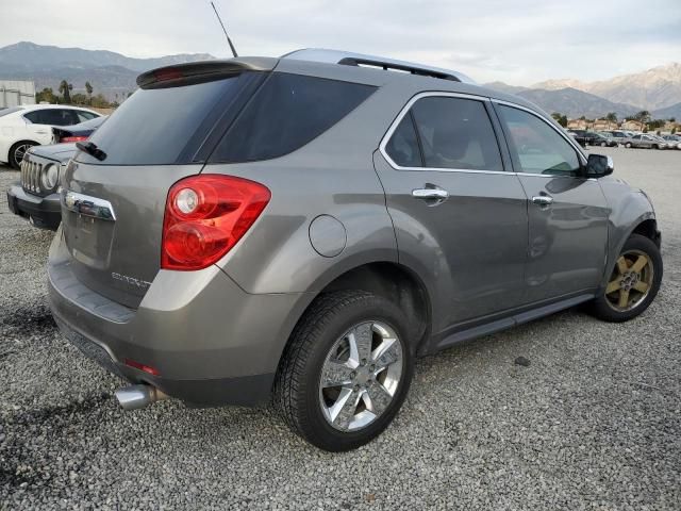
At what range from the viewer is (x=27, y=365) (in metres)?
3.21

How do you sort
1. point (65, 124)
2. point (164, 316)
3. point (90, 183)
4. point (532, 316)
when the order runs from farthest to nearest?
point (65, 124)
point (532, 316)
point (90, 183)
point (164, 316)

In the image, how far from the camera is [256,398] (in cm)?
224

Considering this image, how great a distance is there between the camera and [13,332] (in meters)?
3.66

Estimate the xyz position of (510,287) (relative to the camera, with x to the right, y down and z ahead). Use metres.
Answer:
(0.98, 0.19, 3.19)

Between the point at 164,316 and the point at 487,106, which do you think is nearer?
the point at 164,316

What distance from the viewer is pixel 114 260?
89.8 inches

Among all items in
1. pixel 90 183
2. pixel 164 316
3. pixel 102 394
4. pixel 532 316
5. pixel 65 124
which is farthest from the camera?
pixel 65 124

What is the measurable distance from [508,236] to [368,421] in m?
1.29

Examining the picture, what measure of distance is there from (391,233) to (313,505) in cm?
117

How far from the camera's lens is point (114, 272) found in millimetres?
2295

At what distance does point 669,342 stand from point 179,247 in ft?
11.9

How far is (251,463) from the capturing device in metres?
2.43

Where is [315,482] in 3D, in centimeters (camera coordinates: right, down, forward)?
(-11, 96, 233)

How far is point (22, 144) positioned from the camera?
12164 millimetres

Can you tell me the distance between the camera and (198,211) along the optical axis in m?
2.03

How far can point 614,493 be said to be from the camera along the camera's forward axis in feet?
7.59

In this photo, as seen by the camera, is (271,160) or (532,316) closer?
(271,160)

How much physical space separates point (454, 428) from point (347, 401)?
0.66 metres

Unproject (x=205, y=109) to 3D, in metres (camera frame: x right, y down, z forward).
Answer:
(-0.55, -0.60, 2.26)

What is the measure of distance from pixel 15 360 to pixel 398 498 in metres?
2.42

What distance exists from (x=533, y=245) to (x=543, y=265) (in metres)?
0.20

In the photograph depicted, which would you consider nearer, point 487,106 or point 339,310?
point 339,310
